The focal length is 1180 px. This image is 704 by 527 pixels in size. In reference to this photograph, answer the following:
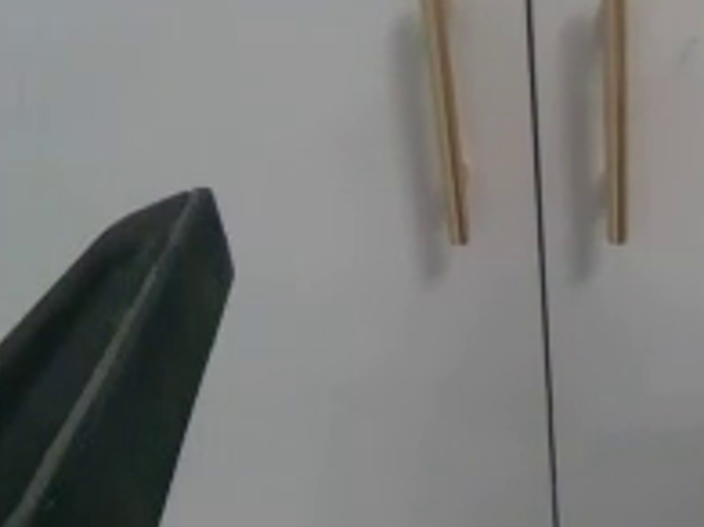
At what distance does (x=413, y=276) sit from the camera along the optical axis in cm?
65.2

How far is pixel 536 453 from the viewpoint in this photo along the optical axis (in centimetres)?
73.3

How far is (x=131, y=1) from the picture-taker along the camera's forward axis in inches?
22.46

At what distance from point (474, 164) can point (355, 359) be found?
0.514 ft

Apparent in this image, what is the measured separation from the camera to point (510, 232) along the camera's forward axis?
62.5 centimetres

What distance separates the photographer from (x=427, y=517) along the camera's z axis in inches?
30.85

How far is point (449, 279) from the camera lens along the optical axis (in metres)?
0.65

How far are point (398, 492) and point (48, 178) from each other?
29.6 centimetres

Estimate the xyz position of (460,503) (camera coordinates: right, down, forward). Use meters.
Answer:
(0.071, 0.158, 0.772)

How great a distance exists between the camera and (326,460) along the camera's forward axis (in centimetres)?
75.7

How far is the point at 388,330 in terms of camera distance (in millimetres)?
681

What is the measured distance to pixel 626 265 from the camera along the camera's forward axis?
0.63m

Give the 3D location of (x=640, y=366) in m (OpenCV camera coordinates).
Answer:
(0.168, 0.061, 0.673)

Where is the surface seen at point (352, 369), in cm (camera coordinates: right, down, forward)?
(0.1, 6.3, 70.5)
